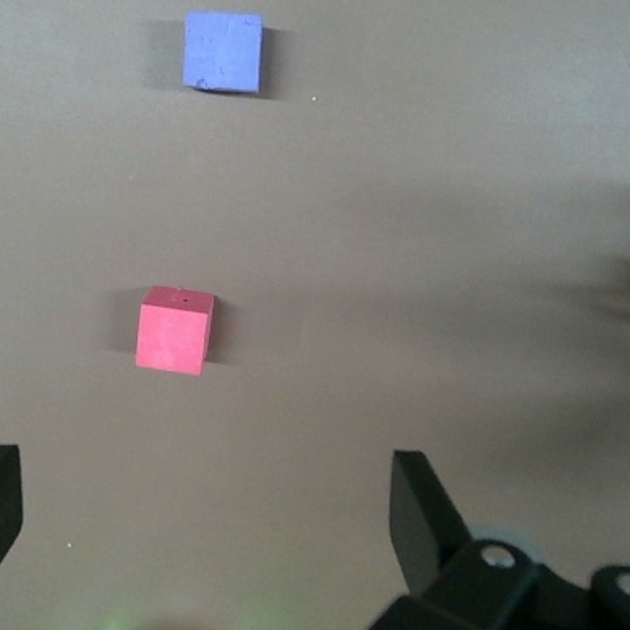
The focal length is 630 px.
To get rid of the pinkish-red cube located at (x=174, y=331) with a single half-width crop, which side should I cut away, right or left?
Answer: left
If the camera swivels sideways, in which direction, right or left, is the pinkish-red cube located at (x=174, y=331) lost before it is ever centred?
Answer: right
